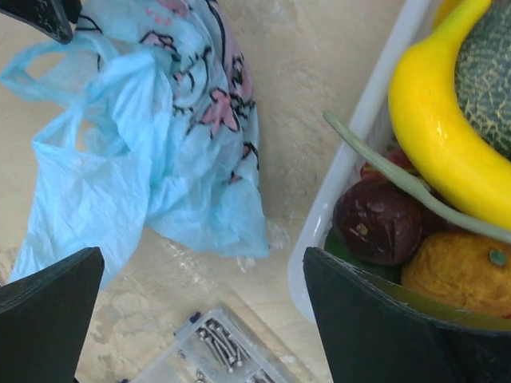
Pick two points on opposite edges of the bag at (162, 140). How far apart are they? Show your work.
Real size ≈ 16.3 cm
Edge pixels: (34, 147), (258, 135)
Apparent size = √((258 − 34)² + (147 − 135)²) = 224 px
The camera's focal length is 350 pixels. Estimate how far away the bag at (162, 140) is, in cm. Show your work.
Depth = focal length × real size ÷ apparent size = 350 × 16.3 ÷ 224 = 25.5 cm
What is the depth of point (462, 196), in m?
0.17
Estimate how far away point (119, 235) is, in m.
0.23
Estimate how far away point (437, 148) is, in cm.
18.3
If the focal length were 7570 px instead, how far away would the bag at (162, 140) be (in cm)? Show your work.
Depth = focal length × real size ÷ apparent size = 7570 × 16.3 ÷ 224 = 550.9 cm
